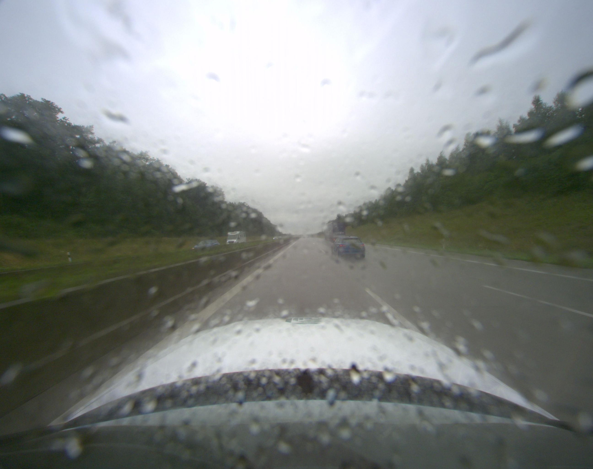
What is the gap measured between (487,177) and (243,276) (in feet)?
132

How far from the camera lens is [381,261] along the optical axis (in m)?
11.8

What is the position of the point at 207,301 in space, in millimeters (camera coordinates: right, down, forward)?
(-2259, 1623, 5372)

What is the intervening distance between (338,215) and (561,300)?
127 ft

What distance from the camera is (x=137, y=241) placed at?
37.8 meters

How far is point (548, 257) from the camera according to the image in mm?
11755

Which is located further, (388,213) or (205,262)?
(388,213)

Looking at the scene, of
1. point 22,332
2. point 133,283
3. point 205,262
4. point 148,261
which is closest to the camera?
point 22,332

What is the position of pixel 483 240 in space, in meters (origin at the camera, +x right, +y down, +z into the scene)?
(17.04, 0.70, 20.68)

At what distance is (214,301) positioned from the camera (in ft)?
17.1

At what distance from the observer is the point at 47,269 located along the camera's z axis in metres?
4.52

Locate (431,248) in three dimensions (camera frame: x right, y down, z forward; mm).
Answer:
(12336, 1443, 20903)

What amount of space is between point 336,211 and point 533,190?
86.8 feet

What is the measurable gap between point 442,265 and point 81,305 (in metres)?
11.7

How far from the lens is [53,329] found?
94.9 inches

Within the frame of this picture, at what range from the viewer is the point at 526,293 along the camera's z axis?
18.1 feet

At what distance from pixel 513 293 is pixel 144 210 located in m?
64.2

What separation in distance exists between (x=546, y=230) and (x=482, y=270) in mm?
13294

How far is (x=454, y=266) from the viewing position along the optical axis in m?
10.2

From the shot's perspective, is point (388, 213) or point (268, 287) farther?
point (388, 213)

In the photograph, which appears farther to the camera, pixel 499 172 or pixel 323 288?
pixel 499 172

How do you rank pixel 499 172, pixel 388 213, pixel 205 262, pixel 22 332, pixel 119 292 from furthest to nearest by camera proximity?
pixel 388 213, pixel 499 172, pixel 205 262, pixel 119 292, pixel 22 332

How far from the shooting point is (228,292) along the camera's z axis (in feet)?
19.4
